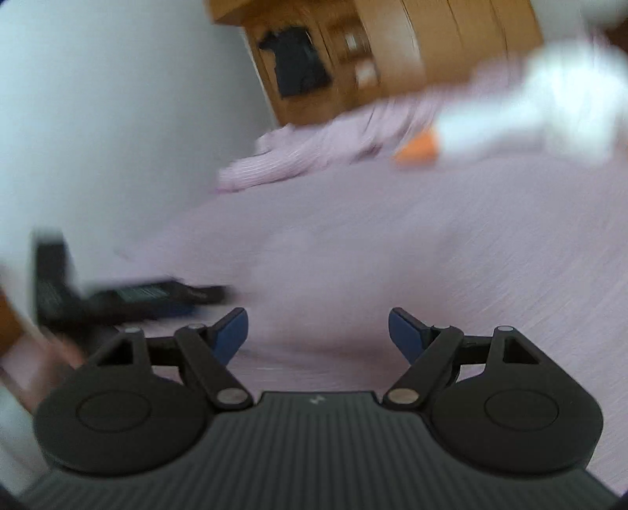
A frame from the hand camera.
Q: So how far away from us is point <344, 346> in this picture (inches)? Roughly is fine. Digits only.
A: 10
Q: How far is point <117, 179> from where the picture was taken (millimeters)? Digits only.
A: 1616
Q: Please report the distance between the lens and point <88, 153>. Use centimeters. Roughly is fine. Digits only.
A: 141
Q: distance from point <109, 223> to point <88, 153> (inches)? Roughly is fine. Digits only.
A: 20
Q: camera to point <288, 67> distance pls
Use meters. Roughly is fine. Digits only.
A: 2.78
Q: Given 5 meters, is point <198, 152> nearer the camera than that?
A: yes
